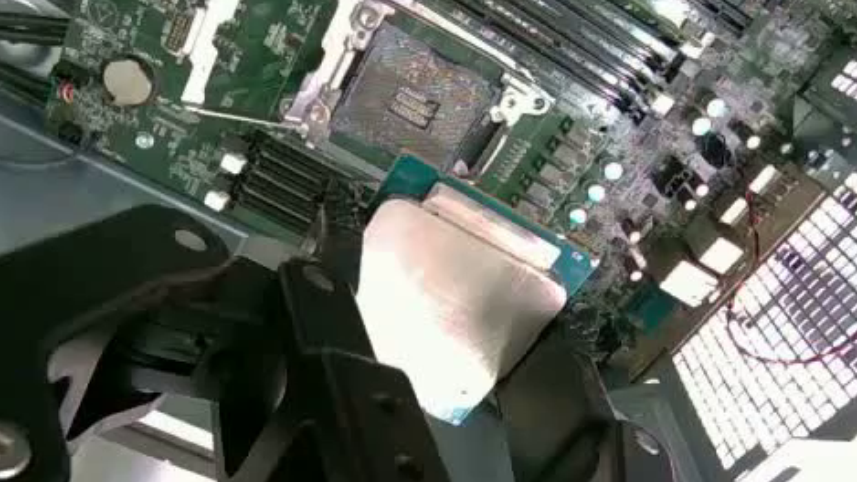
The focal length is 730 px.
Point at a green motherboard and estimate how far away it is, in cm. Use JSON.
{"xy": [600, 64], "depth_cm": 30.4}
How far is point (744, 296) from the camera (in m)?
0.321
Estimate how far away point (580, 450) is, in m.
0.127
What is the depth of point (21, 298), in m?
0.077
